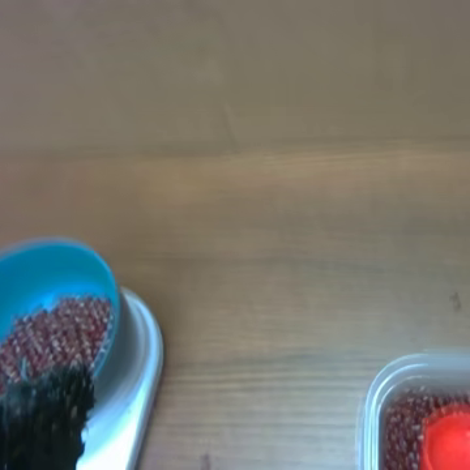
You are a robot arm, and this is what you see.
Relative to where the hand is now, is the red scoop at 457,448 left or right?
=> Confirmed: right.
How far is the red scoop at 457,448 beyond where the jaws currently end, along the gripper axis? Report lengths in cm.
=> Approximately 11.9 centimeters.
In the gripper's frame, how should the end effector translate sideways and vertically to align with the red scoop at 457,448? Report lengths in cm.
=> It's 10.2 centimeters right and 16.9 centimeters down in the gripper's frame.
